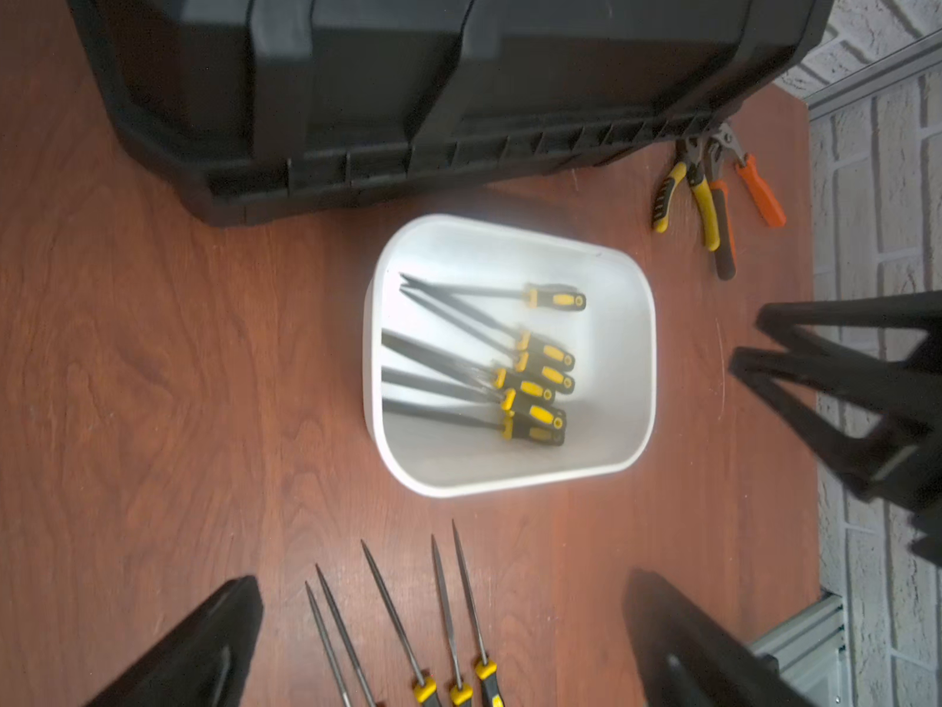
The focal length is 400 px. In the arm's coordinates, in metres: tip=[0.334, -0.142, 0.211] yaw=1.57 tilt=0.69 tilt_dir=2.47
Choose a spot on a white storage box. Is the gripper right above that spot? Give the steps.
White storage box: at (444, 460)
Going straight down, the gripper lands at: (313, 457)
Error right in the image ≈ 0.088 m
Error up in the image ≈ -0.005 m
Image right, in the arm's axes = (cos(yaw), sin(yaw)) = (cos(1.57), sin(1.57)) = (0.001, 1.000)
Image up, in the arm's axes = (-sin(yaw), cos(yaw)) = (-1.000, 0.001)
Move = error right × image right + error up × image up = 0.088 × (0.001, 1.000) + (-0.005) × (-1.000, 0.001) = (0.005, 0.088) m
New position = tip + move = (0.334, -0.142) + (0.005, 0.088) = (0.339, -0.054) m
Distance to move = √(0.005² + 0.088²) = 0.088 m
Lined up (within 0.02 m)? 0.088 ≥ 0.02, so no
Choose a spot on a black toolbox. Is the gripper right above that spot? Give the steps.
Black toolbox: at (287, 106)
Going straight down, the gripper lands at: (313, 457)
Error right in the image ≈ -0.033 m
Error up in the image ≈ 0.131 m
Image right, in the arm's axes = (cos(yaw), sin(yaw)) = (cos(1.57), sin(1.57)) = (0.001, 1.000)
Image up, in the arm's axes = (-sin(yaw), cos(yaw)) = (-1.000, 0.001)
Move = error right × image right + error up × image up = -0.033 × (0.001, 1.000) + 0.131 × (-1.000, 0.001) = (-0.131, -0.033) m
New position = tip + move = (0.334, -0.142) + (-0.131, -0.033) = (0.203, -0.175) m
Distance to move = √((-0.131)² + (-0.033)²) = 0.135 m
Lined up (within 0.02 m)? 0.135 ≥ 0.02, so no
